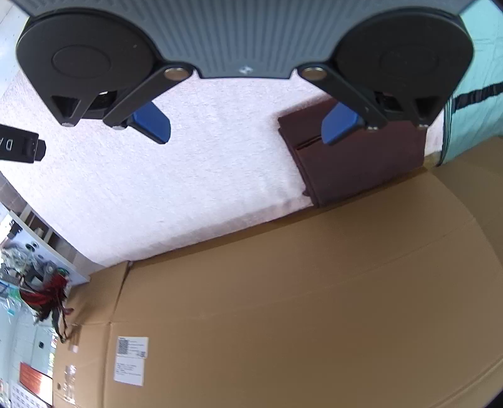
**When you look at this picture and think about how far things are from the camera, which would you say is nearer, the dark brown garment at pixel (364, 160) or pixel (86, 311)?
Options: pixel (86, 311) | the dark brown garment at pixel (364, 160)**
the dark brown garment at pixel (364, 160)

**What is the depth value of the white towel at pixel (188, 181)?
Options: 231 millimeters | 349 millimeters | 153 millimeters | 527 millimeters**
349 millimeters

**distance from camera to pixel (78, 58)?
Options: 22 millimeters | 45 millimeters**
45 millimeters

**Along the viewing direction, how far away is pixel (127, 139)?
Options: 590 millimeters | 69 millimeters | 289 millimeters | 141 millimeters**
289 millimeters

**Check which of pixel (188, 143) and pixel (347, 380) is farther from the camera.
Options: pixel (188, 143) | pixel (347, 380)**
pixel (188, 143)

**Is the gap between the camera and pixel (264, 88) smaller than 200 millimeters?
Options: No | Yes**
No

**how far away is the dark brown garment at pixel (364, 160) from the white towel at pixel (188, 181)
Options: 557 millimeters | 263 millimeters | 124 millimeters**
263 millimeters

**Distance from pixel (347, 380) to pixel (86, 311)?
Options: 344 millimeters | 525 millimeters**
525 millimeters

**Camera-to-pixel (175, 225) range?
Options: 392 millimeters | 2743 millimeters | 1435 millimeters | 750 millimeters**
392 millimeters

